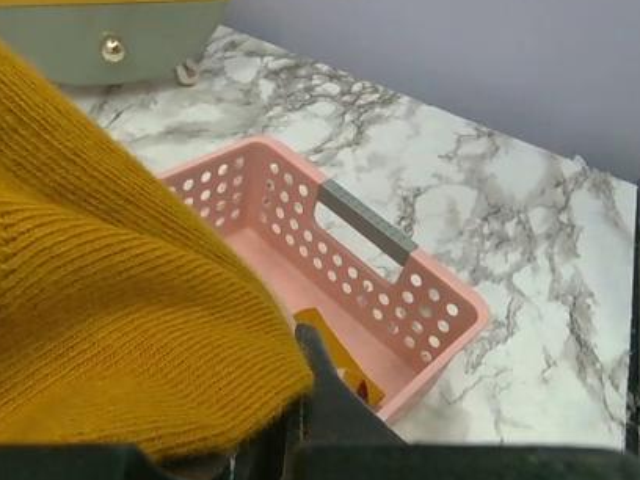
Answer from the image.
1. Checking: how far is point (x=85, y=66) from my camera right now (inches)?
21.5 in.
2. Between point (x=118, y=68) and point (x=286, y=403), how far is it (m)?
0.533 m.
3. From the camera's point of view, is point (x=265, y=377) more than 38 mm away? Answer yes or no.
Yes.
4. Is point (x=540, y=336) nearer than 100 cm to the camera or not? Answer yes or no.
Yes.
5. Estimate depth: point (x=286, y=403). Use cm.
9.0 cm.
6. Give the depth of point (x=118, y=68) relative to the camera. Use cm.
56.0 cm.
